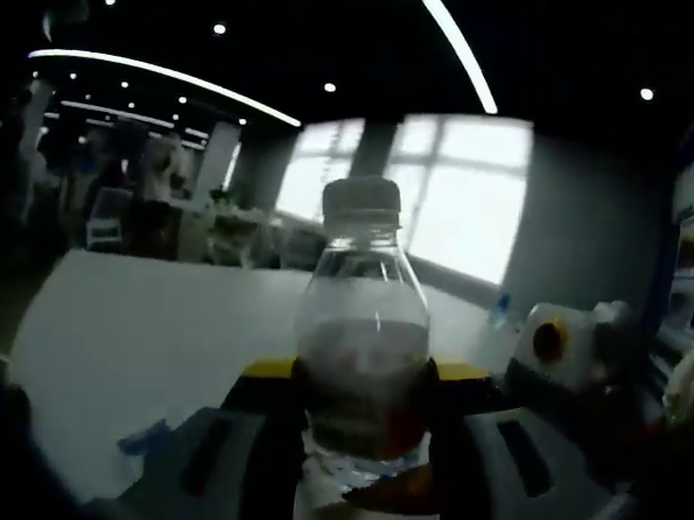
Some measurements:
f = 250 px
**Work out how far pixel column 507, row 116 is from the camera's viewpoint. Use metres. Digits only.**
1.93

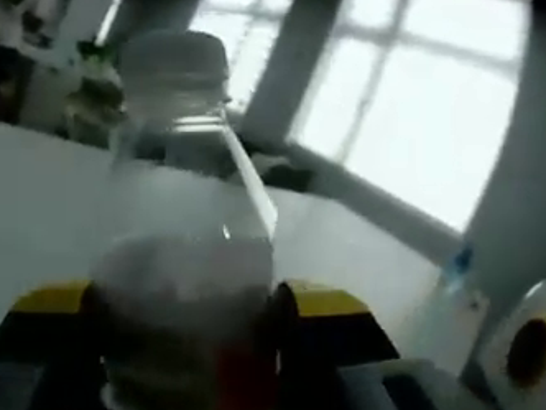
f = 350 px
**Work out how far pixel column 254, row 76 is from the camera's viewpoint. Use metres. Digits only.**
3.38

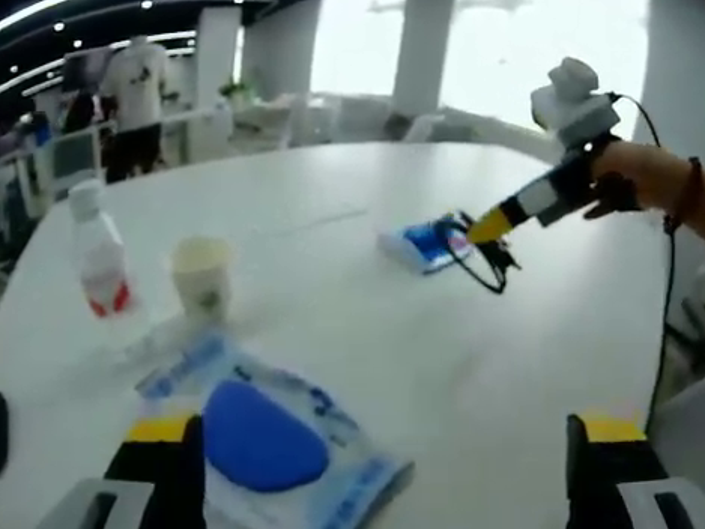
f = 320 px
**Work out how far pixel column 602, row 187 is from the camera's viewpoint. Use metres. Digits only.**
0.20

